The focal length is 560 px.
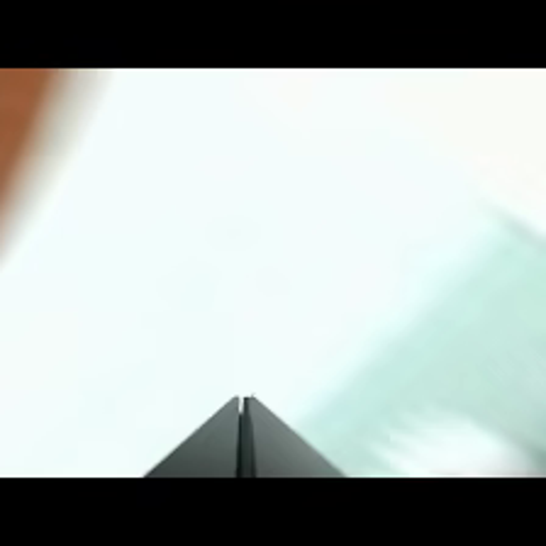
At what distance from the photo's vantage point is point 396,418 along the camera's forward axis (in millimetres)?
453

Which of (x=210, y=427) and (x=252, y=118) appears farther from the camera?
(x=252, y=118)

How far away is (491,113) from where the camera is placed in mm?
435

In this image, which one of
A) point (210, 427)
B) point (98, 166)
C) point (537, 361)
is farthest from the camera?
point (98, 166)

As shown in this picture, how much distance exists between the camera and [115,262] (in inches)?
23.72

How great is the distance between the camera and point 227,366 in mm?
541

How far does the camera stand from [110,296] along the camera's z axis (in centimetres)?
60.7

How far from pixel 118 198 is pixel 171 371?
19.4 cm

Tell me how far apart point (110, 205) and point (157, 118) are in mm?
105

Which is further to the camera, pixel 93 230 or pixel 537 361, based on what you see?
pixel 93 230

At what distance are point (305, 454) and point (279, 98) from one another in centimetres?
43.2

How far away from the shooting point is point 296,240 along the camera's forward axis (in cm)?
50.7

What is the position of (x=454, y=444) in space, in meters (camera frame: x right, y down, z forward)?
(0.166, 0.108, 0.426)

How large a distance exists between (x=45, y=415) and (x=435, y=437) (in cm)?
43.4

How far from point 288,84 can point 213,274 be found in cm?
18.9

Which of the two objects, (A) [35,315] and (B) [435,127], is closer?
(B) [435,127]

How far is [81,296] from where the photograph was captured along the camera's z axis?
2.053 ft

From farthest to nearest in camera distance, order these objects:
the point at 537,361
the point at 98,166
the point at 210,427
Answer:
the point at 98,166 → the point at 537,361 → the point at 210,427

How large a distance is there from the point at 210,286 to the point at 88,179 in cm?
19.5

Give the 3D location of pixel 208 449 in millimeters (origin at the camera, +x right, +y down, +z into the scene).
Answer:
(-8, 38, 146)

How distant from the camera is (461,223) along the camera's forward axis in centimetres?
44.1

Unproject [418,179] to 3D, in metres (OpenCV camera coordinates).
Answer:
(0.148, -0.102, 0.458)

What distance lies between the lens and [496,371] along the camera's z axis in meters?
0.418
